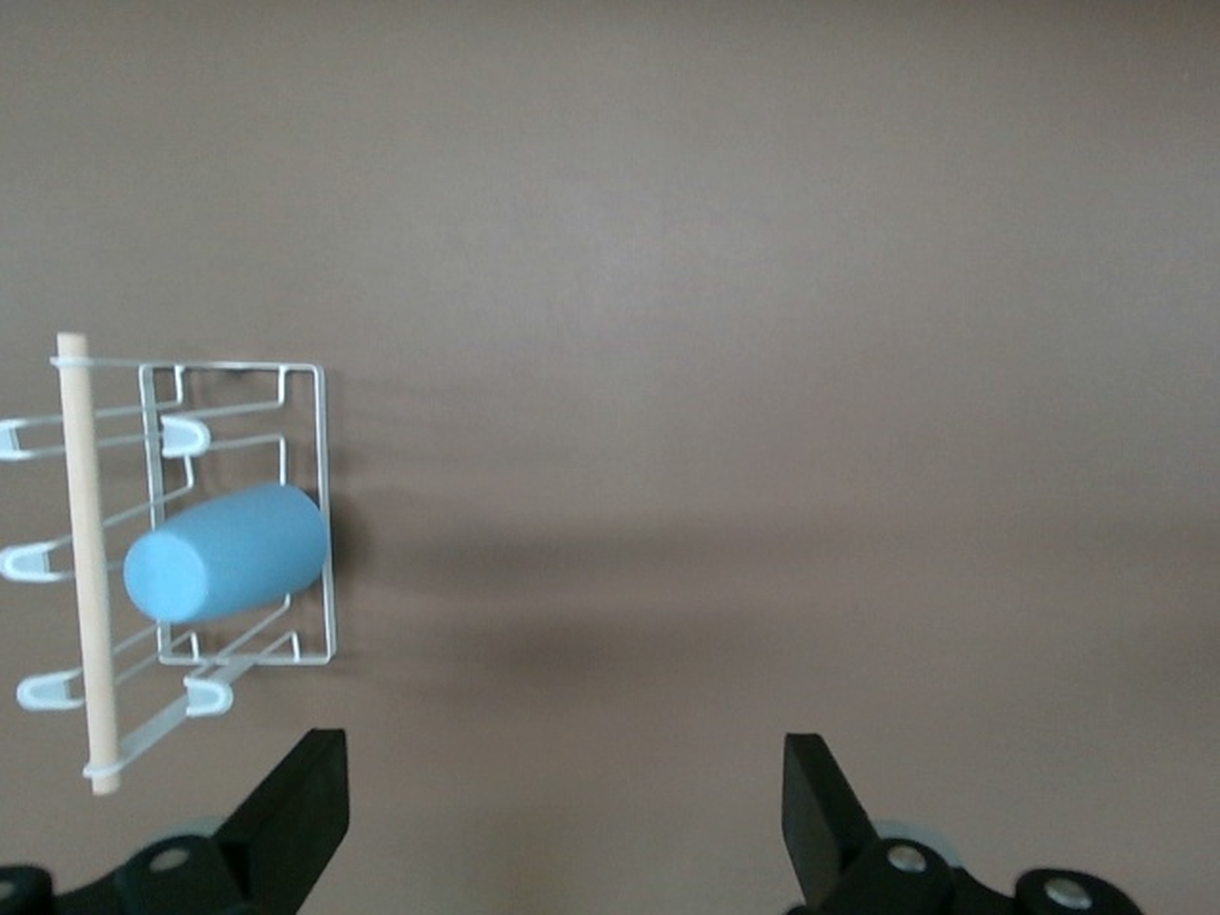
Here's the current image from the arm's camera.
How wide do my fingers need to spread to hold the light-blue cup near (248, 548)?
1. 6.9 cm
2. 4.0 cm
1
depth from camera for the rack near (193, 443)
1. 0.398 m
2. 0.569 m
1
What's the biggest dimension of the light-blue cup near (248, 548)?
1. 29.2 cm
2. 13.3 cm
2
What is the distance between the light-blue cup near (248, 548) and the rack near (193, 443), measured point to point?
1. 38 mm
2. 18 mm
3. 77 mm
3
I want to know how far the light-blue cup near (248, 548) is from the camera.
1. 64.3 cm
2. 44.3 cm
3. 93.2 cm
2
